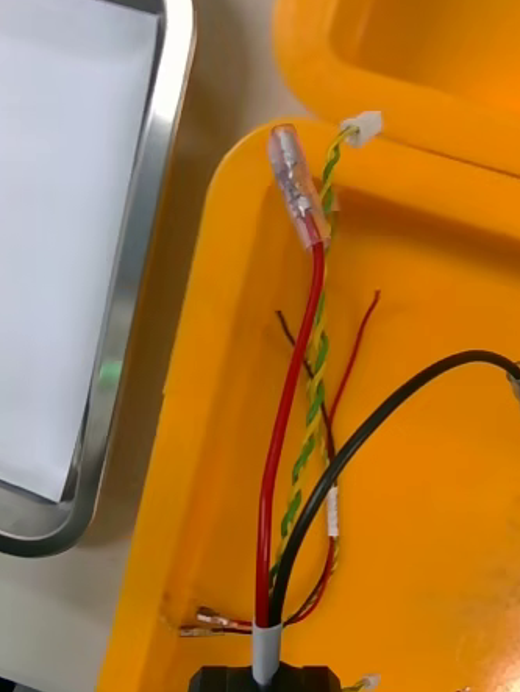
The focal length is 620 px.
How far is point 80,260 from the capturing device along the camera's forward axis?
0.27 meters

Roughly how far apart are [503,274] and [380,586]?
0.15 metres

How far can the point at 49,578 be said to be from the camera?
1.029ft

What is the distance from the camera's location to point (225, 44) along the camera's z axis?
240 millimetres

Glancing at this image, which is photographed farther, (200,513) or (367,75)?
(200,513)

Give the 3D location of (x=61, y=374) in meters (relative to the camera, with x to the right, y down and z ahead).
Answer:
(-0.090, 0.013, 0.280)

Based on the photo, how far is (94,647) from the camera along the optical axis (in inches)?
12.59

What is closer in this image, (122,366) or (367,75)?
(367,75)

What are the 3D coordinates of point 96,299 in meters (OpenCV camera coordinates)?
(-0.071, -0.020, 0.269)

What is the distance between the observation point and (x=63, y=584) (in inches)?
12.32

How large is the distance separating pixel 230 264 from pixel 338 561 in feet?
0.52

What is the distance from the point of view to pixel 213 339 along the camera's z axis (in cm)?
19.6

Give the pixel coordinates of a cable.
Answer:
[281, 417]

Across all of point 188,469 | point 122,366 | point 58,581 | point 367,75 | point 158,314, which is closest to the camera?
point 367,75

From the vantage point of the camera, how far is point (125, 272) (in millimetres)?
234

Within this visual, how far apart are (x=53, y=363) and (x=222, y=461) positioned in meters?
0.09

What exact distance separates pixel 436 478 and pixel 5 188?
221mm

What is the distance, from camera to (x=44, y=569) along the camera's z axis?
31.3 cm
